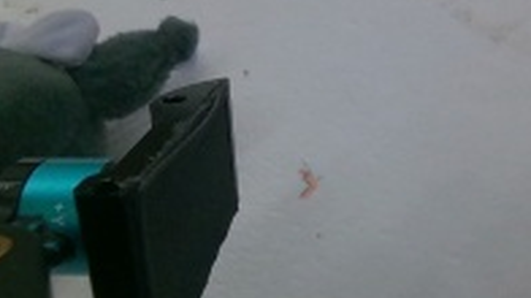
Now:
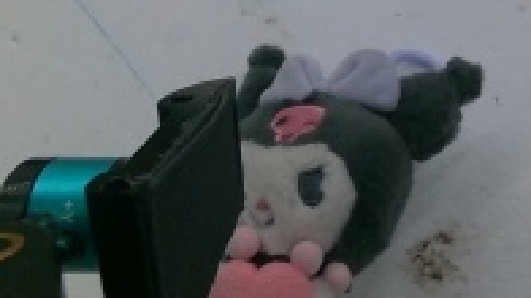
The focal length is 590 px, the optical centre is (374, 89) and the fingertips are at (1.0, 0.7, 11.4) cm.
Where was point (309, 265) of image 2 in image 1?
out of view
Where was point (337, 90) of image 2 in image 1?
[13, 44]
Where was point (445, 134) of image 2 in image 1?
[135, 88]
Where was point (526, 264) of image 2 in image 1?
[241, 236]
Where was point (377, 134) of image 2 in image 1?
[33, 80]
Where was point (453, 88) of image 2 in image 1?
[158, 44]
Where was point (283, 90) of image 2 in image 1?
out of view
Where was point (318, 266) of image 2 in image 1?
out of view
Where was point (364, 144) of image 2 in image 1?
[12, 90]
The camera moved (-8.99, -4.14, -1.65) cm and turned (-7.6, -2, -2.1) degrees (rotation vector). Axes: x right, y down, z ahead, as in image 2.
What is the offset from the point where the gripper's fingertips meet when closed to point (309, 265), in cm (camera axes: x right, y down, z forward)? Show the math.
Same point in image 1: out of view, so can't triangulate
Depth by eye: about 16.5 cm
Right of the camera = (x - centre x) * depth / focal length = (309 - 374) * 16.5 / 590 = -1.8 cm
Down from the camera = (y - centre y) * depth / focal length = (265 - 89) * 16.5 / 590 = 4.9 cm
From the fingertips = (right, down, depth) - fingertips = (-1.8, 4.9, 16.5) - (1.0, 0.7, 11.4) = (-2.8, 4.2, 5.1) cm
Between the fingers? no
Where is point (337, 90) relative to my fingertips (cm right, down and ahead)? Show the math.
Same point in image 1: (13, 44)
Lens distortion: small
With the camera's turn undone = (13, 44) rotated by (7.6, 2, 2.1) degrees = (37, -47)
Disparity in x = 37 - 337 = -300 px
Pixels from centre = 37 - 374 = -337 px
Depth = (focal length * move right - pixels from centre * move ahead) / disparity = (590 * (-8.99) - (-337) * (-1.65)) / (-300) = (-5304.1 - 556.05) / (-300) = -5860.15 / (-300) = 19.5 cm
Right of the camera = (x - centre x) * depth / focal length = (337 - 374) * 19.5 / 590 = -1.2 cm
Down from the camera = (y - centre y) * depth / focal length = (90 - 89) * 19.5 / 590 = 0.0 cm
From the fingertips = (right, down, depth) - fingertips = (-1.2, 0.0, 19.5) - (1.0, 0.7, 11.4) = (-2.2, -0.7, 8.1) cm
Between the fingers? no
